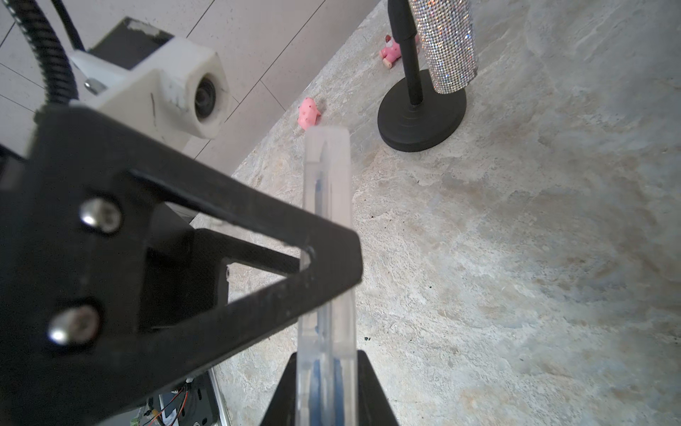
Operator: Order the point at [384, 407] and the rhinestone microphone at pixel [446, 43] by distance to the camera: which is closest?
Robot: point at [384, 407]
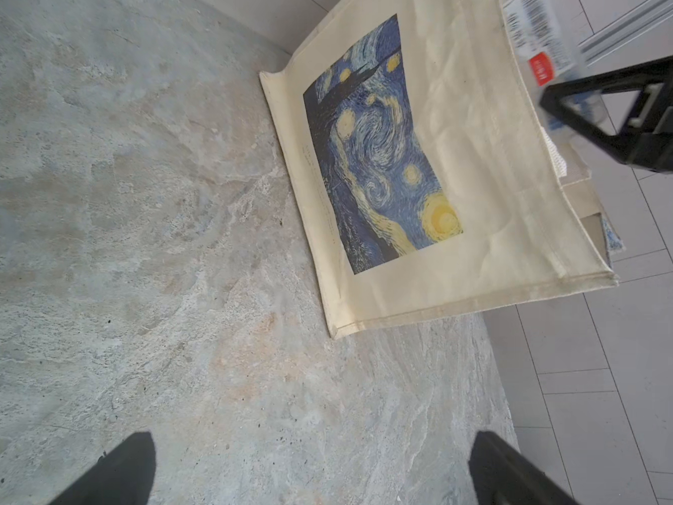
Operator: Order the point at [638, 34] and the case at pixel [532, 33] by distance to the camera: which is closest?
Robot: case at pixel [532, 33]
